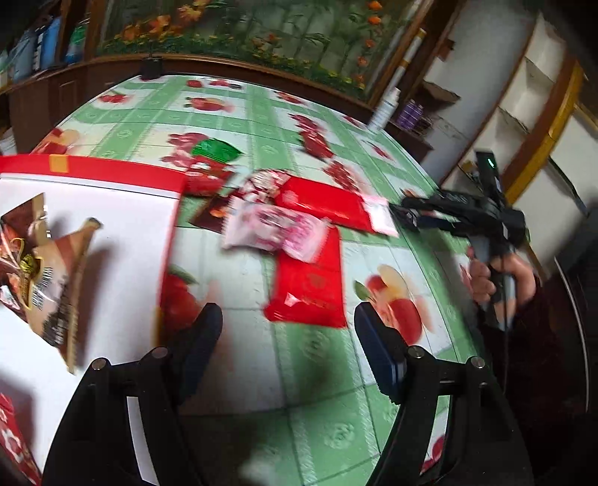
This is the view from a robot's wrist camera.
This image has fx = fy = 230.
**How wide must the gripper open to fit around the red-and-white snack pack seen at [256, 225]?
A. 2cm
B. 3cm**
B. 3cm

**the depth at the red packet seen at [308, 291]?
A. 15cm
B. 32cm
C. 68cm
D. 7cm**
A. 15cm

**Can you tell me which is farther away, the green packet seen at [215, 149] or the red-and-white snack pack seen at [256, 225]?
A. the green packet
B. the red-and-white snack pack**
A. the green packet

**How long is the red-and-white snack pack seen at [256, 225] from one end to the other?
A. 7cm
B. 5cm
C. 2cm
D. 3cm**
A. 7cm

